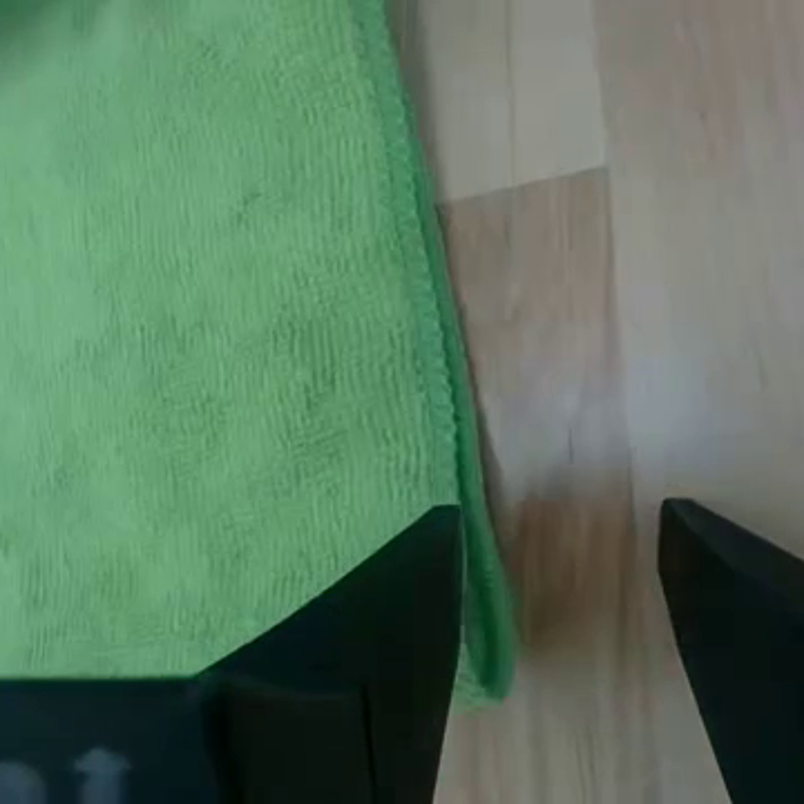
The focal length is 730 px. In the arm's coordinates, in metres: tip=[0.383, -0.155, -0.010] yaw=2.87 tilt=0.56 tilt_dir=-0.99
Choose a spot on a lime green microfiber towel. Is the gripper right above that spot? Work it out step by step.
Lime green microfiber towel: pixel (119, 387)
Where the gripper would land: (558, 536)
Error right in the picture ~ -0.093 m
Error up in the picture ~ 0.025 m
Picture right, in the arm's axes = (cos(yaw), sin(yaw)) = (cos(2.87), sin(2.87)) = (-0.963, 0.268)
Picture up, in the arm's axes = (-sin(yaw), cos(yaw)) = (-0.268, -0.963)
Move = error right * picture right + error up * picture up = -0.093 * (-0.963, 0.268) + 0.025 * (-0.268, -0.963) = (0.083, -0.049) m
Target = tip + move = (0.383, -0.155) + (0.083, -0.049) = (0.466, -0.204) m
Length of the move = sqrt(0.083**2 + (-0.049)**2) = 0.096 m
Lined up (within 0.02 m)? 0.096 >= 0.02, so no
